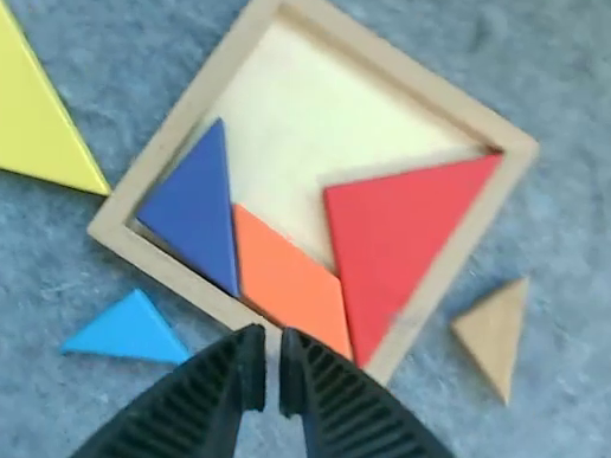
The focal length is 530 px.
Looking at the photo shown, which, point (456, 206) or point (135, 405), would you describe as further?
point (456, 206)

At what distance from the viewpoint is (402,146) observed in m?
0.205

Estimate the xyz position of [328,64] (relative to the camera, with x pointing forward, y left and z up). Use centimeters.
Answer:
(20.6, -0.9, 6.3)

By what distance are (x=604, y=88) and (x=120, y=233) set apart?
193 millimetres

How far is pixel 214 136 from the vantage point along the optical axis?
7.60 inches

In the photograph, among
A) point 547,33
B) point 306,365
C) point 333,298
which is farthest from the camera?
point 547,33

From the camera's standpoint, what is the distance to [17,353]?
192 mm

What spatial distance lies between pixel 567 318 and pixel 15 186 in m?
0.212

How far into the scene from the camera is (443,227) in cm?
19.5

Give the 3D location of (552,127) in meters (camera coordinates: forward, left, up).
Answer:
(0.210, -0.096, 0.040)

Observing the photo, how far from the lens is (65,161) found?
0.190 metres

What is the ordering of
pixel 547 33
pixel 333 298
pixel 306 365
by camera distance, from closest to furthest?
pixel 306 365
pixel 333 298
pixel 547 33

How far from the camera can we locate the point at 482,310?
0.194 meters

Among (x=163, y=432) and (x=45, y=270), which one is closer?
(x=163, y=432)

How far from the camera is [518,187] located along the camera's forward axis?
208 mm

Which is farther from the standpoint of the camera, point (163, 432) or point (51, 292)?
point (51, 292)

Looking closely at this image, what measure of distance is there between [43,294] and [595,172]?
0.214 meters

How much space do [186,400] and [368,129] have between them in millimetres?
136

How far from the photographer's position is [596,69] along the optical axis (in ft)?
0.700

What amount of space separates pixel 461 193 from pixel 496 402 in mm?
79

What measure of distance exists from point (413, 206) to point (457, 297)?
4.0cm

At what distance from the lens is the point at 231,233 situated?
0.191m

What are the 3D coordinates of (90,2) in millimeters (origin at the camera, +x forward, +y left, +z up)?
(204, 81, 86)
